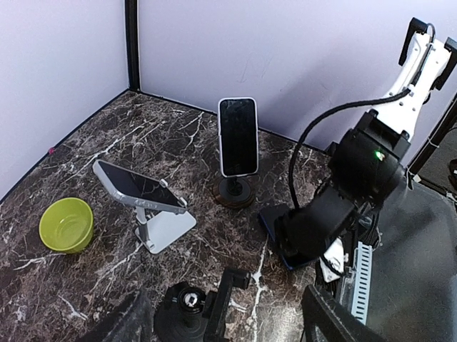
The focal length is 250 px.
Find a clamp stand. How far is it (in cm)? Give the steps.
Location: (232, 192)
Edge pixels: (213, 193), (253, 193)
Size in the image = 253 - 213 = 40 px
Actual size: about 8.9 cm
Distance from the camera = focal length * actual size / size in the image = 250 * 8.9 / 40 = 55.6 cm
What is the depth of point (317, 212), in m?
0.240
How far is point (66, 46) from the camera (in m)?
0.496
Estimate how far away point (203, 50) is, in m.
0.681
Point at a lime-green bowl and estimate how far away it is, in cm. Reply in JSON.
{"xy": [67, 221], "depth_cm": 41.5}
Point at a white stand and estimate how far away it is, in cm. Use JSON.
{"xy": [158, 231], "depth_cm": 44.2}
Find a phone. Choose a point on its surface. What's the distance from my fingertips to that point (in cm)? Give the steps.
Where the fingertips would meet: pixel (228, 301), depth: about 9.2 cm
Phone: pixel (237, 117), depth: about 44.5 cm
Ahead = object depth - fingertip depth = 44.5 - 9.2 = 35.3 cm
Right of the fingertips: about 2.5 cm
Down from the fingertips: about -15.5 cm
Distance = sqrt(ahead^2 + right^2 + down^2) = sqrt(35.3^2 + 2.5^2 + (-15.5)^2) = 38.6 cm
